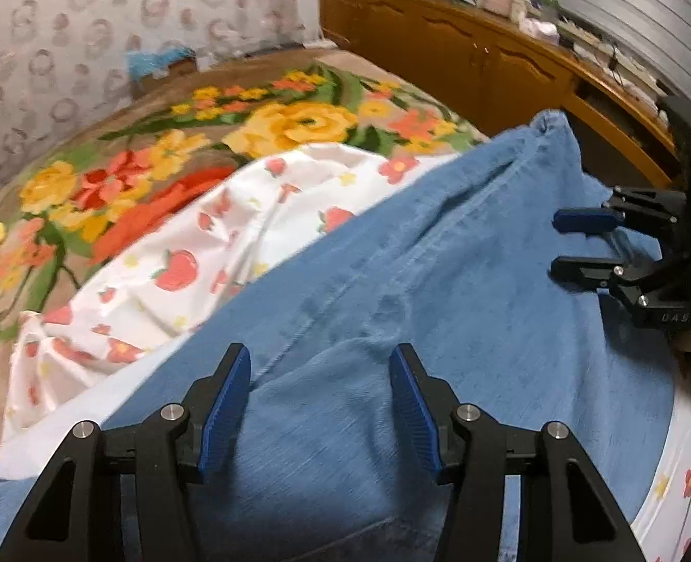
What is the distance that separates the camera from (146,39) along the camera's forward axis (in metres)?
1.017

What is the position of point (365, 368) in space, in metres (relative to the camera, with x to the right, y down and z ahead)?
(0.009, 0.035, 0.127)

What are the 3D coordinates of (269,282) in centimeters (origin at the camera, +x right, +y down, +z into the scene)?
(-4.1, 0.1, 16.9)

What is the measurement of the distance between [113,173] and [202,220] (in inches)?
16.75

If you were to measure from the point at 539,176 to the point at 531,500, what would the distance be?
0.247 meters

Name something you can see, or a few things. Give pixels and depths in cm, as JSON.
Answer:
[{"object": "wooden cabinet", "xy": [483, 60], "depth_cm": 99.1}, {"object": "white strawberry-print sheet", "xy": [162, 287], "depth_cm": 43.6}]

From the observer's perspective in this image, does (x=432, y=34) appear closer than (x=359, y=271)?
No

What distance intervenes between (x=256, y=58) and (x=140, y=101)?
449mm

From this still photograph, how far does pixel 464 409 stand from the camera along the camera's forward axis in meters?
0.077

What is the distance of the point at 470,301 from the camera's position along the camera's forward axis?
0.157m

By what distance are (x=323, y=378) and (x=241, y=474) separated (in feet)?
0.163

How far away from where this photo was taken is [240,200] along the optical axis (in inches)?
17.56

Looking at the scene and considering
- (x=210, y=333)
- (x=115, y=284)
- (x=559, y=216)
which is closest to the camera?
(x=210, y=333)

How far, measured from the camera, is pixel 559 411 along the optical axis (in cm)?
12.1

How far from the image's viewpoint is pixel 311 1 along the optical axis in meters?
1.332

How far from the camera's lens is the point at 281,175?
482 millimetres

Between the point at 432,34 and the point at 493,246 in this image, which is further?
the point at 432,34

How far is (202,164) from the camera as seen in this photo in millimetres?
637
